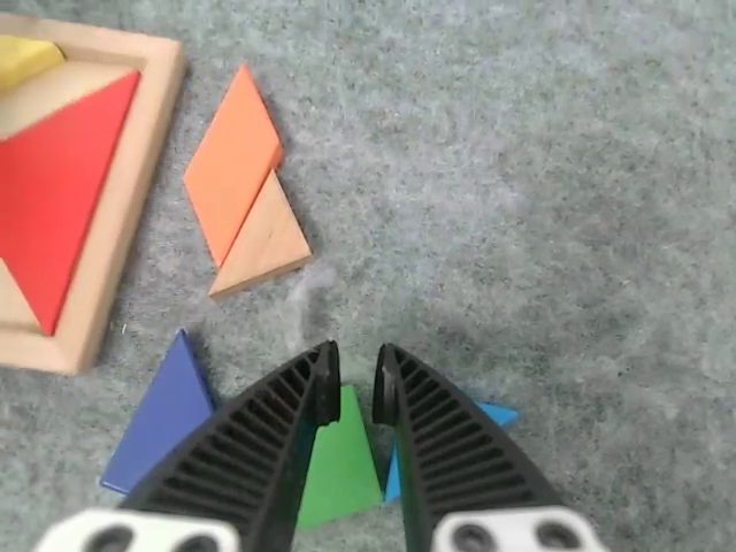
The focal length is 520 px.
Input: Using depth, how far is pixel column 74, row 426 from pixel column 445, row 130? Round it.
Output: Roughly 16cm
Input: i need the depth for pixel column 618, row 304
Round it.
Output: Roughly 18cm
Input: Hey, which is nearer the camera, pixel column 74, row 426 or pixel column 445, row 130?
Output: Pixel column 74, row 426
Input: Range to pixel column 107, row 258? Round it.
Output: Roughly 18cm
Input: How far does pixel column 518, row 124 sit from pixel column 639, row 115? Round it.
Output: Roughly 5cm
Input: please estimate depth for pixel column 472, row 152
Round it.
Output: Roughly 20cm
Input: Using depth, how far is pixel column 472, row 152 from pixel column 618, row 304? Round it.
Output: Roughly 7cm
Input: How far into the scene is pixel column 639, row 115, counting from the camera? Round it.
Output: Roughly 20cm
